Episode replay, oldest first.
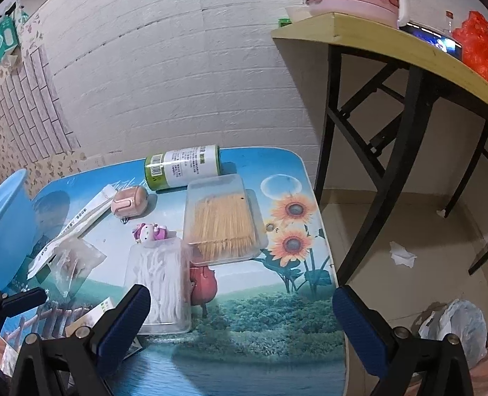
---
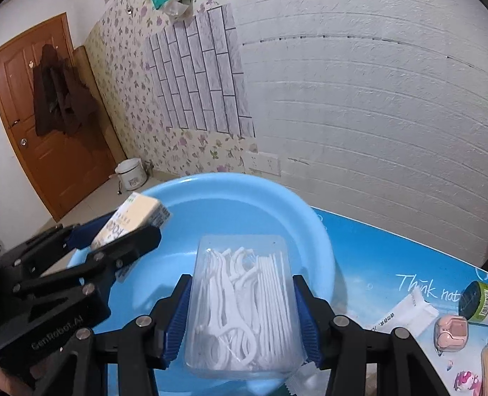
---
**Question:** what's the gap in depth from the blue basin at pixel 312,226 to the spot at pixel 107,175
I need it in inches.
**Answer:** 71

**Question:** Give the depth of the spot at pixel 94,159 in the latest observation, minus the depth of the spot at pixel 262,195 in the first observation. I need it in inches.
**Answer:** 61

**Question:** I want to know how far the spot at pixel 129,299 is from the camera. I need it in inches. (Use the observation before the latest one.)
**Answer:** 3

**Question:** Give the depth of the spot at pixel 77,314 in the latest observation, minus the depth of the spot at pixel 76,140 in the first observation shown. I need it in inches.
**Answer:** -28

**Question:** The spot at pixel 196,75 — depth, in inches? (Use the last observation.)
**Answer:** 34

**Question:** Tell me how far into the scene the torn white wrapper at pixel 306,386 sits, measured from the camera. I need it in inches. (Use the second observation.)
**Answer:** 5

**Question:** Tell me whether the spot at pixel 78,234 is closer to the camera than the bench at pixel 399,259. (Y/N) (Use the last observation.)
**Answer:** Y

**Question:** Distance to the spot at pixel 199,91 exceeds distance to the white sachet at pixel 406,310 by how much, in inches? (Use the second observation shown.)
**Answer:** 30

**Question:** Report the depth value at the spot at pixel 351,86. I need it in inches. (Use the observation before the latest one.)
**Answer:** 23

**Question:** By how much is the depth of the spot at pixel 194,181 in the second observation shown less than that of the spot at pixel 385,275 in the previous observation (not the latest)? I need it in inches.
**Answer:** 18

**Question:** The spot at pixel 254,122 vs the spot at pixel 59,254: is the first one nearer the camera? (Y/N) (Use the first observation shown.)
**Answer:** N

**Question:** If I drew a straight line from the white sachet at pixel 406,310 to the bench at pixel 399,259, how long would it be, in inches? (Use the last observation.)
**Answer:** 3

